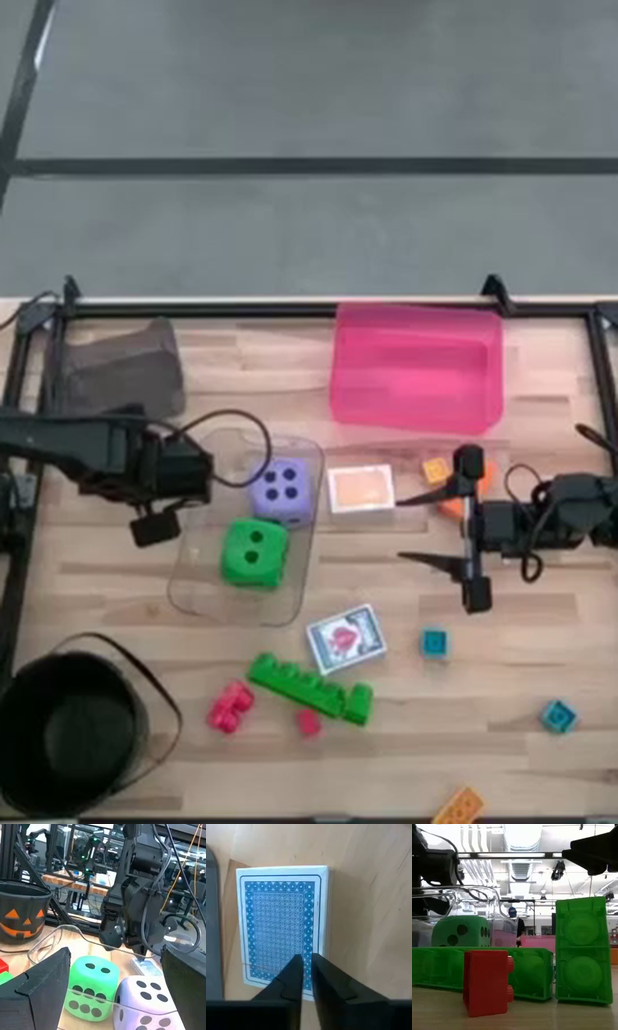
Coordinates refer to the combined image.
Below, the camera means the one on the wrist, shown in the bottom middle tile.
> The blue-backed card deck at (283, 922) — depth?
(A) 12.6 centimeters
(B) 5.9 centimeters
A
> Find the gripper displacement, left-right and up-down in the camera view, that aligns it with the blue-backed card deck at (283, 922).
left by 1.5 centimeters, up by 1.7 centimeters
